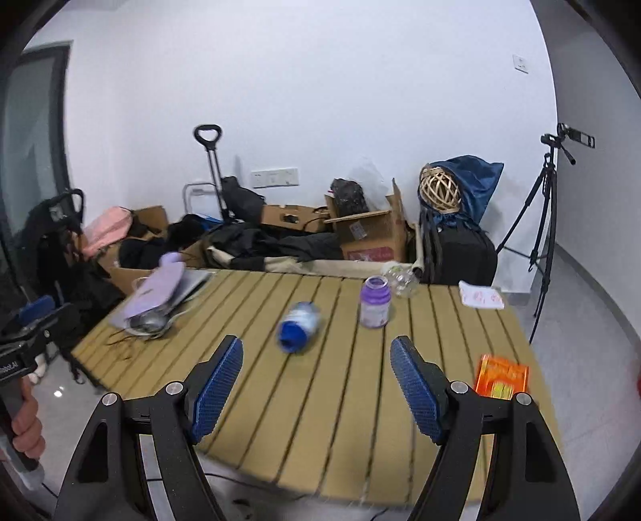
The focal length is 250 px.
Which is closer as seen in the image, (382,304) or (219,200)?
(382,304)

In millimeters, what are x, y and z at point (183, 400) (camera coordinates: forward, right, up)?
(69, -47, -45)

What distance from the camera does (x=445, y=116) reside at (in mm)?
807

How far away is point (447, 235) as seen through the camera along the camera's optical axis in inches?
30.57

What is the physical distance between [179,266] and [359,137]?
883 mm

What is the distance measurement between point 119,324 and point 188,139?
1098mm

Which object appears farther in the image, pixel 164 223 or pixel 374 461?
pixel 164 223

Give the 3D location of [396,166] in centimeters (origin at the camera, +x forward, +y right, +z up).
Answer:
(98.2, 35.2, 46.5)

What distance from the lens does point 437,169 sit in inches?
33.20

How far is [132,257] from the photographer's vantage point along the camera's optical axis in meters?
0.93

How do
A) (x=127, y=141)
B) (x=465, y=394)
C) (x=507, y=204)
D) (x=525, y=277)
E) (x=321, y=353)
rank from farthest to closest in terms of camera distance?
(x=127, y=141) → (x=525, y=277) → (x=507, y=204) → (x=321, y=353) → (x=465, y=394)

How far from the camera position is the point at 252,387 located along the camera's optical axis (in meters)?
0.39

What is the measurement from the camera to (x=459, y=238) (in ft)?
2.45

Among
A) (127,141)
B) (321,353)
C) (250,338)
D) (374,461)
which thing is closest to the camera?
(374,461)

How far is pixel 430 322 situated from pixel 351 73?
1033mm

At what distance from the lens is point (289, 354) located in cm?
45.4

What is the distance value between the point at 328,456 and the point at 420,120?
1.16 metres

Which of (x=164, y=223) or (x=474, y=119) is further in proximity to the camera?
(x=164, y=223)

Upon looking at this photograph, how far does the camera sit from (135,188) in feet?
4.45

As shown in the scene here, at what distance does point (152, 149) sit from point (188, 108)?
0.39 meters

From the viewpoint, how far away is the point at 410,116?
85.3cm

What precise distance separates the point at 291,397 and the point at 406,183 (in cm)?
98.6

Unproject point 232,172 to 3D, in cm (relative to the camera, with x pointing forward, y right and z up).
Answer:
(117.3, -44.1, 52.4)
